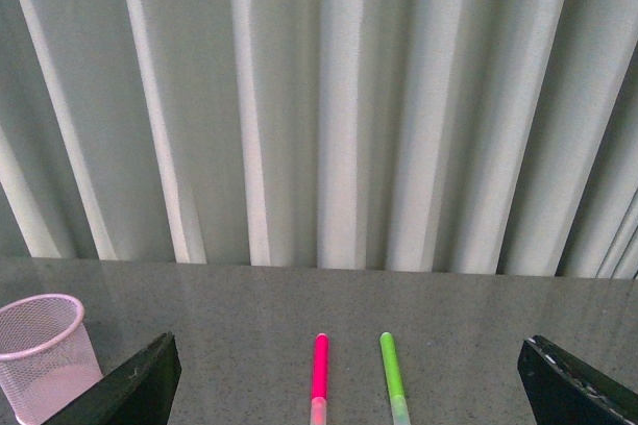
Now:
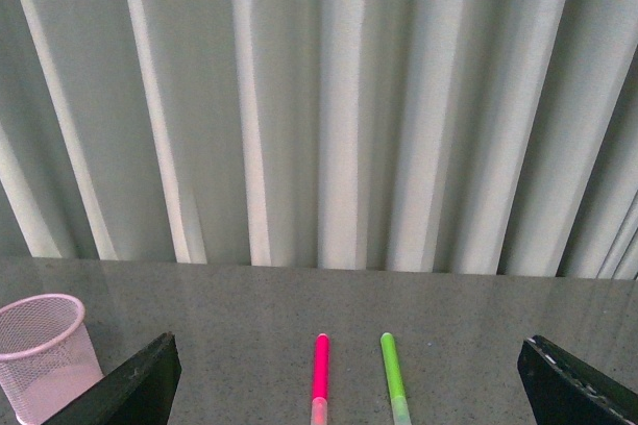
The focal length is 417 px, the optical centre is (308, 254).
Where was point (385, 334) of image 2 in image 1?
[384, 334]
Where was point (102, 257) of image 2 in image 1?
[102, 258]
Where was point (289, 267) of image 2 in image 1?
[288, 267]
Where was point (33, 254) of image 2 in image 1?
[33, 254]
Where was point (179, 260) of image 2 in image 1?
[179, 261]
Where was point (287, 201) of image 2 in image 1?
[286, 201]
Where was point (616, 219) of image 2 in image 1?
[615, 218]
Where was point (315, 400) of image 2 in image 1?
[314, 400]
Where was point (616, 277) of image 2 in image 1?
[615, 276]
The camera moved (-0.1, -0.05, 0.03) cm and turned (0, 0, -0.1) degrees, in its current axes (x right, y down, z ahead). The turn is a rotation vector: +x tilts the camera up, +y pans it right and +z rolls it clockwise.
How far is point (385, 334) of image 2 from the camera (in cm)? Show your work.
In image 1: (384, 334)
Lens distortion: small
With the camera's turn undone = (384, 334) rotated by (0, 0, 0.1) degrees = (384, 334)
Disparity in x = 384 - 385 = -1 px, too small to triangulate
Depth: about 49.9 cm
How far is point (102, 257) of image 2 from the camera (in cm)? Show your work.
In image 1: (102, 258)
Lens distortion: small
With the camera's turn undone = (102, 258) rotated by (0, 0, 0.1) degrees = (102, 258)
Disparity in y = 258 - 257 = 1 px, too small to triangulate
Depth: about 69.0 cm
